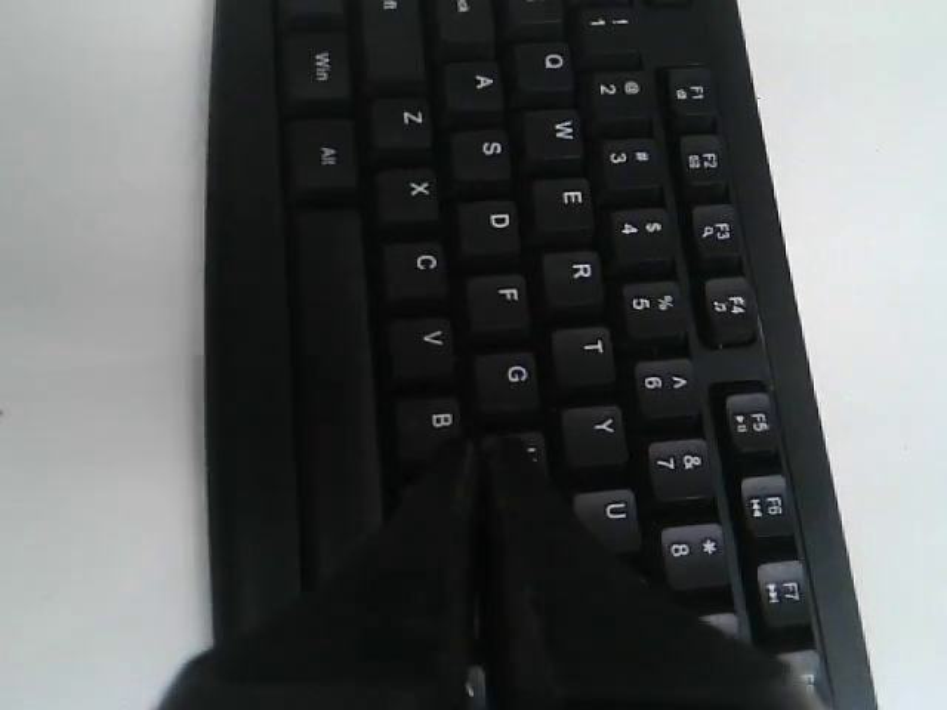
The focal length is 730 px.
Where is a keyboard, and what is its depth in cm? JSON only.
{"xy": [494, 222], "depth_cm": 17.7}
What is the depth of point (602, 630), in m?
0.06
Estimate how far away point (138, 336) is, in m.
0.18
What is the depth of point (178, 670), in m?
0.17
